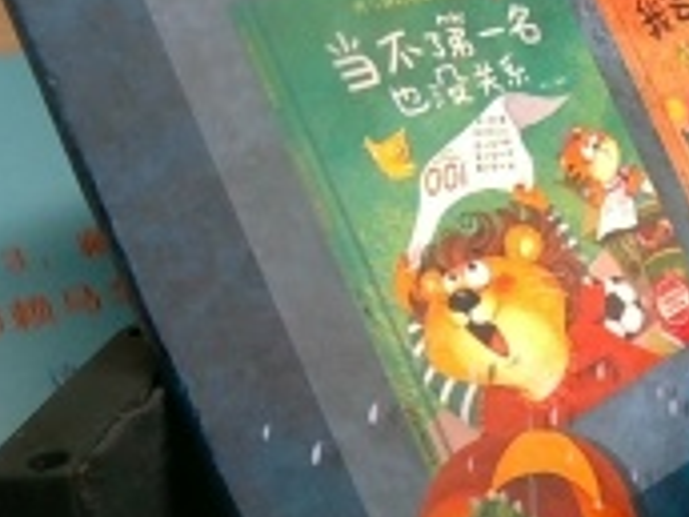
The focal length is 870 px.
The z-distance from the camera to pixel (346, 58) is 86 mm.
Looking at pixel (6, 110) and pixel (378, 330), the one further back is pixel (6, 110).
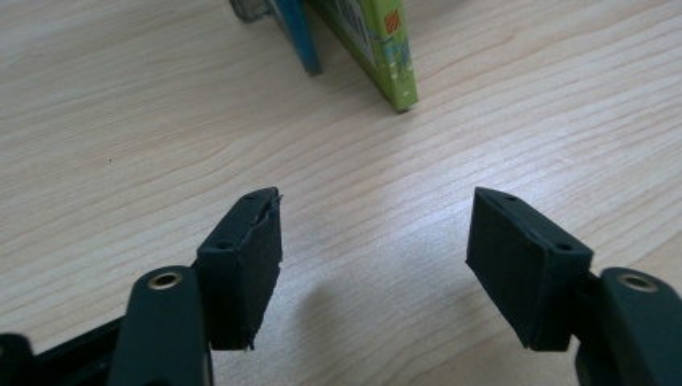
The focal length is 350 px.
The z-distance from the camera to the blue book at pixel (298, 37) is 171 mm.
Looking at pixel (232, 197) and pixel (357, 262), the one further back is pixel (232, 197).
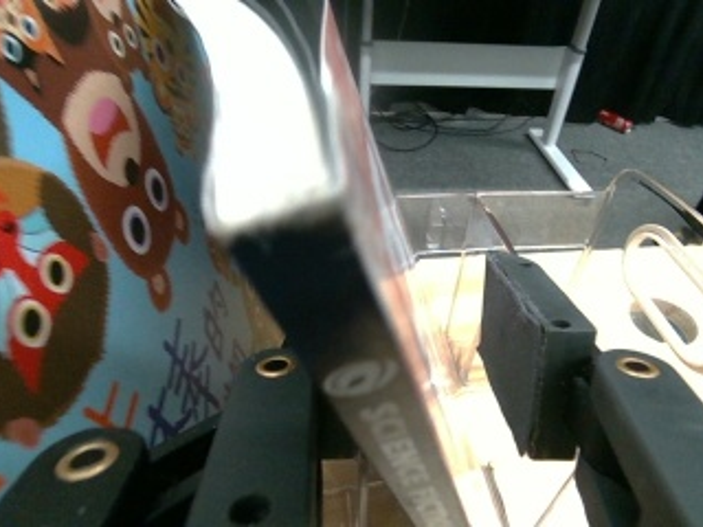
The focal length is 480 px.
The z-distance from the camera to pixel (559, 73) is 1691 mm.
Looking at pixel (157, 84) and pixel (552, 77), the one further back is pixel (552, 77).
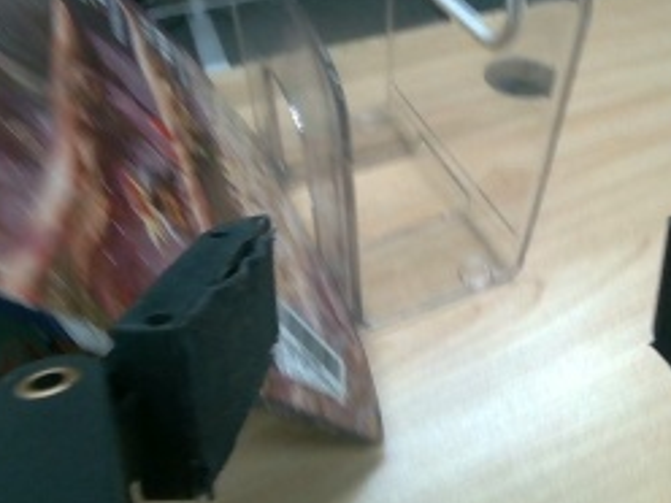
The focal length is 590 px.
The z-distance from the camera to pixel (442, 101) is 273 mm.
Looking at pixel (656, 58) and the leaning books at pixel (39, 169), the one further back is pixel (656, 58).
